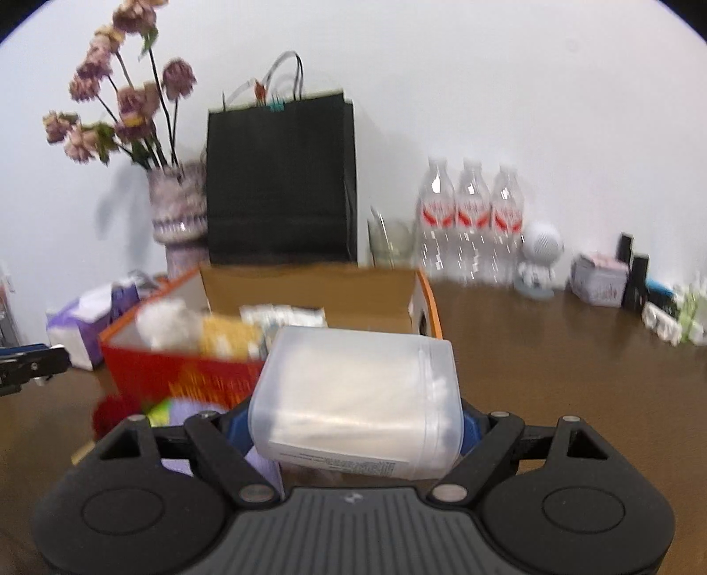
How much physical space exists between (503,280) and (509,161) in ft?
0.746

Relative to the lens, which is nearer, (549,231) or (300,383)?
(300,383)

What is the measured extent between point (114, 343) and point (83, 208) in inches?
29.62

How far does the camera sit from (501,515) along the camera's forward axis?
4.7cm

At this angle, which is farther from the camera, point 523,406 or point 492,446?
point 523,406

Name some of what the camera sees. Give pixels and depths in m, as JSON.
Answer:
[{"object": "translucent plastic container", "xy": [358, 398], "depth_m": 0.111}]

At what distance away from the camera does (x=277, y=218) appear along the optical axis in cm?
51.3

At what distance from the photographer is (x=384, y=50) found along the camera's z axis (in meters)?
0.448

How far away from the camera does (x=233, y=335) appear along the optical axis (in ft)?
0.991

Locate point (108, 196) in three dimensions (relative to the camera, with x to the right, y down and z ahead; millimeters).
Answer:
(-657, -329, 650)

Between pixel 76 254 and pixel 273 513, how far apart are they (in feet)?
3.719

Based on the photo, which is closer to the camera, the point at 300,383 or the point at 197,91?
the point at 300,383

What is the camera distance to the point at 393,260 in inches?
22.37

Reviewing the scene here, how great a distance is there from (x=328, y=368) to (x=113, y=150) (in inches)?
24.98

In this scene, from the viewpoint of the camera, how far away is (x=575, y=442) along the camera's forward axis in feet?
0.253

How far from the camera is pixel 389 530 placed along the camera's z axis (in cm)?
4.6

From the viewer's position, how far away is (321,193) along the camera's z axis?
0.479 m

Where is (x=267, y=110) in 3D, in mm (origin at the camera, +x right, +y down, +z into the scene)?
(-143, -342, 448)
